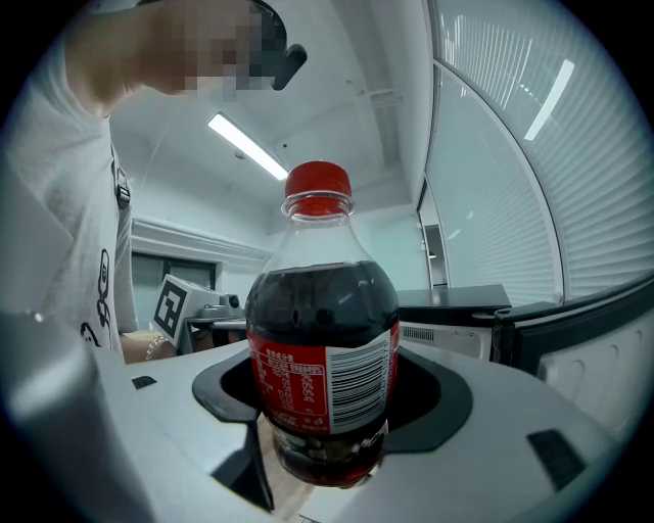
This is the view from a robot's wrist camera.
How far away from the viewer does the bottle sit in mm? 55 mm
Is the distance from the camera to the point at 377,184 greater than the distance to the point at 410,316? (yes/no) yes
